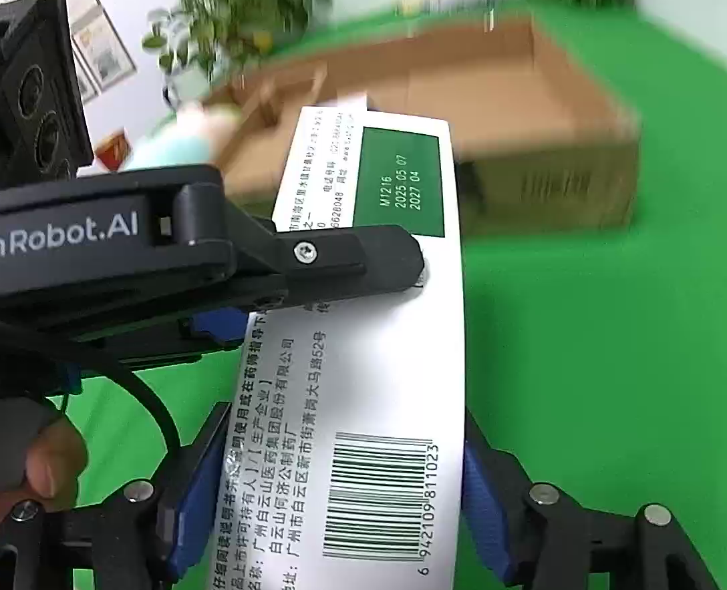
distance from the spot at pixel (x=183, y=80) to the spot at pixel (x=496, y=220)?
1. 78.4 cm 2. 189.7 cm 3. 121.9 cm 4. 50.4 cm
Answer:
1.
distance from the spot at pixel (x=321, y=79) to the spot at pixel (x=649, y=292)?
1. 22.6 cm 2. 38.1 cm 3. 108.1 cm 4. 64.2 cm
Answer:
2.
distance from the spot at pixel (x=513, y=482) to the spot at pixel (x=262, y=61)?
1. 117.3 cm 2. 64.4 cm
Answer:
1.
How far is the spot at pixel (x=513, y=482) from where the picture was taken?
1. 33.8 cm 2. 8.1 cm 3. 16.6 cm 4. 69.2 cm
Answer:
2.
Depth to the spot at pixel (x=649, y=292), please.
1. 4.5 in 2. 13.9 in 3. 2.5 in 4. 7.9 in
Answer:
4.
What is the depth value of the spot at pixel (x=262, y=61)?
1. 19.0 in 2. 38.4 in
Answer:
2.
